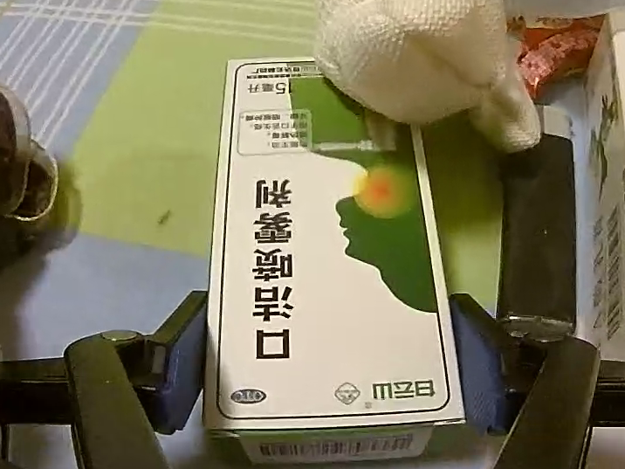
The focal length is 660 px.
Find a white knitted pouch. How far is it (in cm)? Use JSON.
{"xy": [411, 21], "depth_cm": 15.5}
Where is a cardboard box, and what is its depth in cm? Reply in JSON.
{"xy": [333, 361], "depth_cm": 12.4}
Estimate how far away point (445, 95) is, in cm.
17.1
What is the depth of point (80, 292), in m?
0.18
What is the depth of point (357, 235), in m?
0.14
